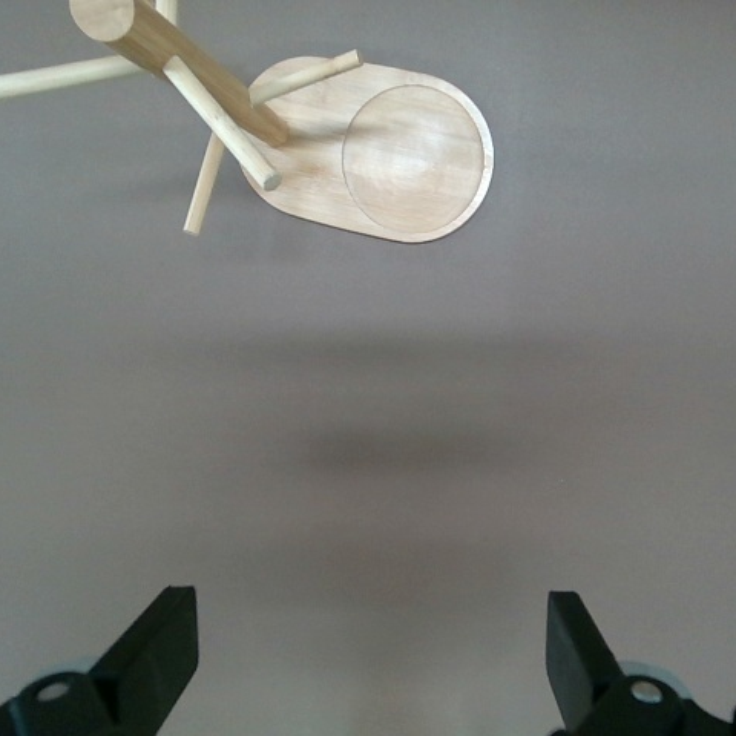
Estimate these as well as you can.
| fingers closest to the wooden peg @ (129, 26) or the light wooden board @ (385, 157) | The wooden peg |
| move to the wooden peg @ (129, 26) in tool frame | Left by 0.096 m; up by 0.187 m; forward by 0.073 m |
